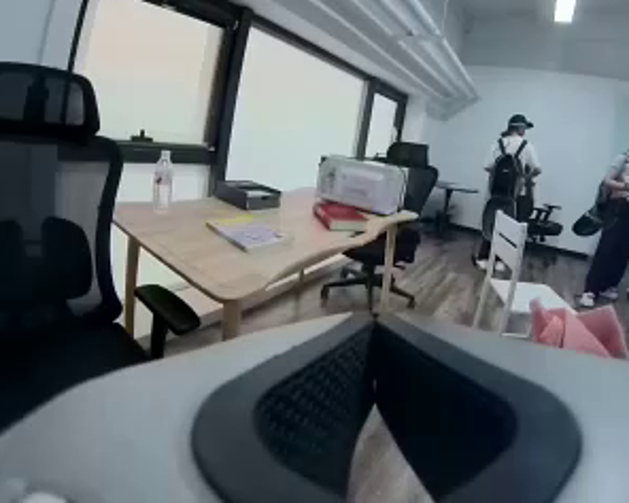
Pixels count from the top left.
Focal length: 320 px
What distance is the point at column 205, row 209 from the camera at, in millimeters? 1324 millimeters
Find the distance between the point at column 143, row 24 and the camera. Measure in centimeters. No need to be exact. 124 centimeters
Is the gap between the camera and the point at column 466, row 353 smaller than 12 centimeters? Yes
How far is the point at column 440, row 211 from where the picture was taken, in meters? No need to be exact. 4.17 meters
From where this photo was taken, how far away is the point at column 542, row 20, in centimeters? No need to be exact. 295 centimeters
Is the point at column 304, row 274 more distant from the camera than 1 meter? Yes
